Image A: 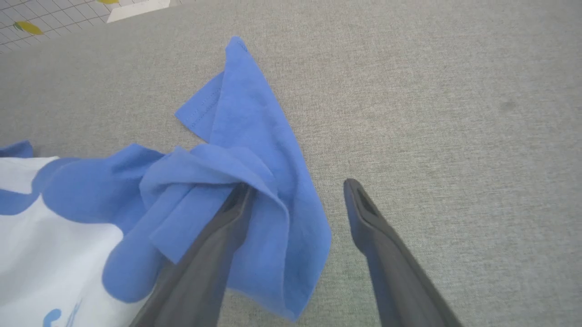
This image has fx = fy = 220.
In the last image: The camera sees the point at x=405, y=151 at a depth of 15.4 cm.
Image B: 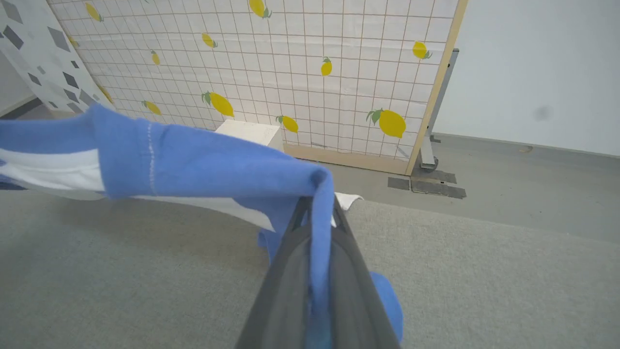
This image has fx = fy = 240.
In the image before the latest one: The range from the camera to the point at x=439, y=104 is 16.6 cm.
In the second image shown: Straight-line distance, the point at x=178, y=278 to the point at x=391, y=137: 68.3 cm.
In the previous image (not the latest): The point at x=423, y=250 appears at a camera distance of 13.2 cm.
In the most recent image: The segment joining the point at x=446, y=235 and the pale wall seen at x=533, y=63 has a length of 74.0 cm.
